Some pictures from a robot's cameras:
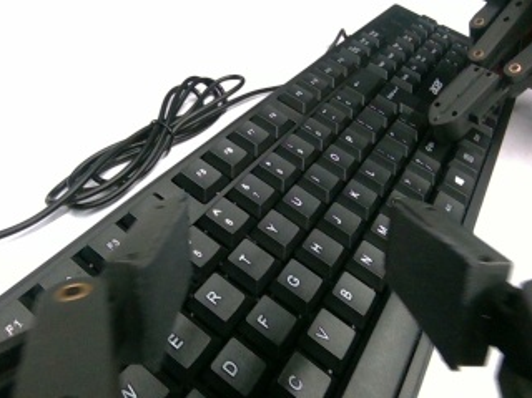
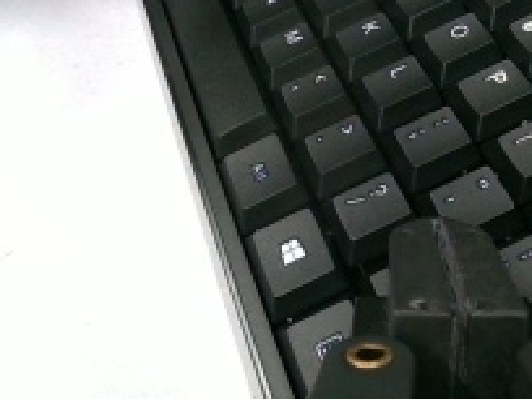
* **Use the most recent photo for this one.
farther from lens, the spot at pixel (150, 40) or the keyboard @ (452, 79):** the spot at pixel (150, 40)
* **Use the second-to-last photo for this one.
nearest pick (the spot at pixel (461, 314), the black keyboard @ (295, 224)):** the spot at pixel (461, 314)
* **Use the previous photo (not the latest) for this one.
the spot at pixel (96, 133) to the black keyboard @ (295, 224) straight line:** 11.9 cm
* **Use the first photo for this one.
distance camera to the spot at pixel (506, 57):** 21.1 cm
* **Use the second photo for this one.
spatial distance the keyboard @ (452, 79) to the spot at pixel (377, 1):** 4.0 cm
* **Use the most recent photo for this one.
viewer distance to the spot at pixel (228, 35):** 16.7 cm
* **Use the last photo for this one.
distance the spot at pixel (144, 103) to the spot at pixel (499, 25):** 11.0 cm
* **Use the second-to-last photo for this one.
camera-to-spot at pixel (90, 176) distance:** 15.9 cm
